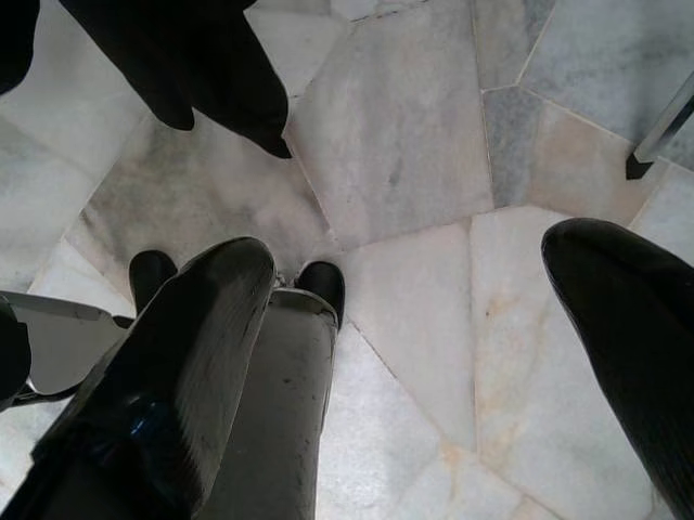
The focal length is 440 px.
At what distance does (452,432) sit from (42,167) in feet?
2.321

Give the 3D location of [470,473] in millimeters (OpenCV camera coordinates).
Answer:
(184, 326, 647)

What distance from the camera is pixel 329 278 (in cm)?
61.1

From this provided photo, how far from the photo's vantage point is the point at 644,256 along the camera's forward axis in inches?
2.95

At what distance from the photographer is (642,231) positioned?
2.070 feet

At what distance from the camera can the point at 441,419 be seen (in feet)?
2.101

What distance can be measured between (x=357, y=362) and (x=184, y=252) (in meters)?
0.295

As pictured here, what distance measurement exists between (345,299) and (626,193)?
43.3 cm

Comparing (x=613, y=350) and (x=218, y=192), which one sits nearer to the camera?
(x=613, y=350)

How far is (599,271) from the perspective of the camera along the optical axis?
0.082 meters

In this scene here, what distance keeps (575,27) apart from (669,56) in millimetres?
140

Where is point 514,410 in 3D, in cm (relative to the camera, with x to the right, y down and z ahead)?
(24.7, 22.8, 64.0)

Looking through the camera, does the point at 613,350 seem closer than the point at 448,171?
Yes

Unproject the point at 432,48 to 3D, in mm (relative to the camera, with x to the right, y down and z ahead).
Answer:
(122, -293, 620)

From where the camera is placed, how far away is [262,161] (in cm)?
62.6

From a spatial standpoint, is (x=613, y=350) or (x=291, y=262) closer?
(x=613, y=350)

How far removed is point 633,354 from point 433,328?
1.882 ft

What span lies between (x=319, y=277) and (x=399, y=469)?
12.23 inches

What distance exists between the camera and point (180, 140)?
0.624m

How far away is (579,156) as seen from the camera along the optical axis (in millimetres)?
625

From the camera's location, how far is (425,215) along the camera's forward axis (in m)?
0.628
